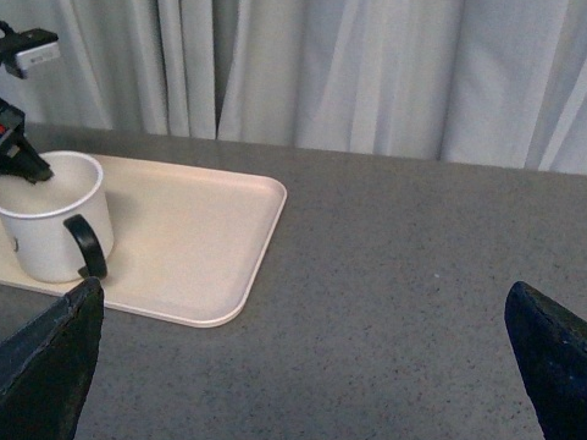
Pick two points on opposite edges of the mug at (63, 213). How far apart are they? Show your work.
Actual span ~ 8.9 cm
Edge pixels: (9, 241), (104, 193)
Span in the image = sqrt((104 - 9)**2 + (241 - 193)**2) = 106 px
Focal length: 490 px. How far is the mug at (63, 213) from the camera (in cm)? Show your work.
Distance from the camera = focal length * actual span / span in the image = 490 * 8.9 / 106 = 41.1 cm
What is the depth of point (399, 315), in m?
0.404
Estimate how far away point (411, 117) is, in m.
0.617
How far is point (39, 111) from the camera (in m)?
0.742
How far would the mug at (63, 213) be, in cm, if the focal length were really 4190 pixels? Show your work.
Distance from the camera = focal length * actual span / span in the image = 4190 * 8.9 / 106 = 351.8 cm
